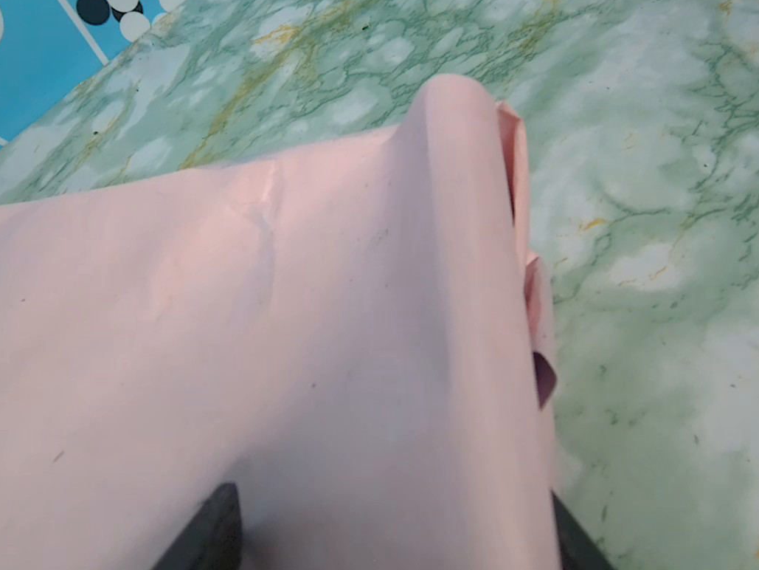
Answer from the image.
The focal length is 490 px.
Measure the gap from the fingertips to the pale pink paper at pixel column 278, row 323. about 1.7 inches
